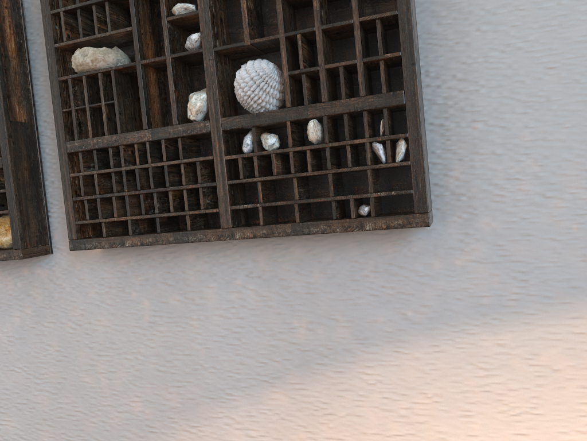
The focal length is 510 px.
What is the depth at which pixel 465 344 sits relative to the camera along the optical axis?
0.58m

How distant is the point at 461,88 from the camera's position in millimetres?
571

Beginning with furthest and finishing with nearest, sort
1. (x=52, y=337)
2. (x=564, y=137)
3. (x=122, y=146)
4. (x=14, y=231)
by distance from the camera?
(x=52, y=337)
(x=14, y=231)
(x=122, y=146)
(x=564, y=137)

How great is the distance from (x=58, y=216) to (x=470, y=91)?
595 mm

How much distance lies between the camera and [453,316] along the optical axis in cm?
58

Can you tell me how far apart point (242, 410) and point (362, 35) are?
1.59ft

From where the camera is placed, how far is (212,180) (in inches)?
25.2

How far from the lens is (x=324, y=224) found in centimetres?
56

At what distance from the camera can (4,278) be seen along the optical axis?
0.79 metres

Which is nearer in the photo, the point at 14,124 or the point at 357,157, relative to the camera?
the point at 357,157

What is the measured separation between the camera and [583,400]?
0.54 m

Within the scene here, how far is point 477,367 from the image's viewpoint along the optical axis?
0.57 m

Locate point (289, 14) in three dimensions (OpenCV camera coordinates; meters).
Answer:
(0.00, -0.23, 0.59)

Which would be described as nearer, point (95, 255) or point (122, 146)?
point (122, 146)

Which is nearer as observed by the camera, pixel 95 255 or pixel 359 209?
pixel 359 209

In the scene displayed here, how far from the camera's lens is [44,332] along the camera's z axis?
0.77 m

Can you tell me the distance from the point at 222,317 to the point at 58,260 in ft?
0.91

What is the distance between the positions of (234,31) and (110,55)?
16 cm

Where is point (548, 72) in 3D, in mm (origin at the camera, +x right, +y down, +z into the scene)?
(271, -154, 542)

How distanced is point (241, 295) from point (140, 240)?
146 millimetres

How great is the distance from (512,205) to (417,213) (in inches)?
4.4

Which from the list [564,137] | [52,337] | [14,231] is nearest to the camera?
[564,137]

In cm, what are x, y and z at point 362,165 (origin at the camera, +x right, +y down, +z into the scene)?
(8, -6, 60)
